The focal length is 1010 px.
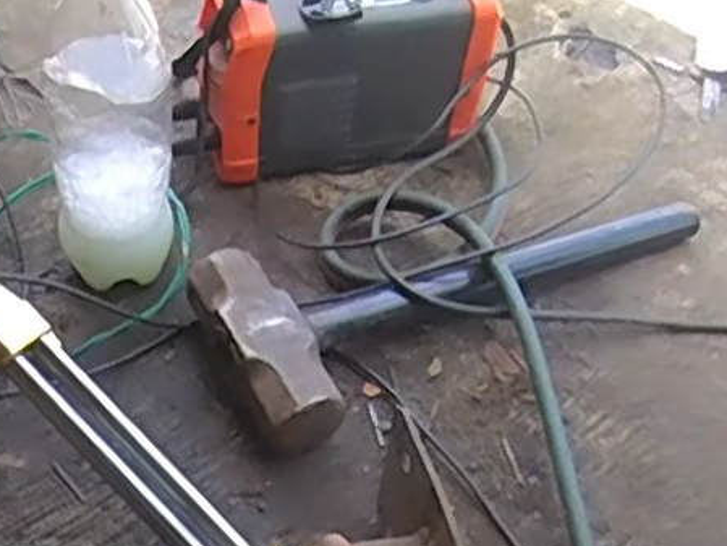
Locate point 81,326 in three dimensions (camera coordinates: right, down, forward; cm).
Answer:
(-22.6, 4.3, 78.9)

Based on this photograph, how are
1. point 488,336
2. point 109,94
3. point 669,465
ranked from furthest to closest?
1. point 488,336
2. point 669,465
3. point 109,94

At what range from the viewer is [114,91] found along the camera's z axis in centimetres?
66.7

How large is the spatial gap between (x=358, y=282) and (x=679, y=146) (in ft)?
1.249

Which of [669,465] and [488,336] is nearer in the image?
[669,465]

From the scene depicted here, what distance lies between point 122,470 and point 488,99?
0.696m

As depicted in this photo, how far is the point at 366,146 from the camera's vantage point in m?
0.921

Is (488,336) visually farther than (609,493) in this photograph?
Yes

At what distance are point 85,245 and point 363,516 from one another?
29.3 centimetres

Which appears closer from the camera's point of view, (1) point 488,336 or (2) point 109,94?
(2) point 109,94

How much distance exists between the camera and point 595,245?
0.866m

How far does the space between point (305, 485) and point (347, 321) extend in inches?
5.09

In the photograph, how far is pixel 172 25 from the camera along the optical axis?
108.4 cm

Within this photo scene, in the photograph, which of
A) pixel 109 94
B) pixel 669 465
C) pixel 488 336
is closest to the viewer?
pixel 109 94

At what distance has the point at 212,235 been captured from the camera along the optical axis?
862 millimetres

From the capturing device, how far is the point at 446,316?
0.823m

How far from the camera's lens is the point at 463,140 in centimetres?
95.8

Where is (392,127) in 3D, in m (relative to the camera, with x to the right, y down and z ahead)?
(0.025, -0.131, 0.920)

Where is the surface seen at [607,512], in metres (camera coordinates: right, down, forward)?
(0.167, 0.166, 0.721)

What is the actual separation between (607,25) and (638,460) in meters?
0.588

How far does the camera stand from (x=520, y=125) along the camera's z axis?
1.014 metres

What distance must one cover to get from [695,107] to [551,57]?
15.1 cm

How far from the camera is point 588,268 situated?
2.833 ft
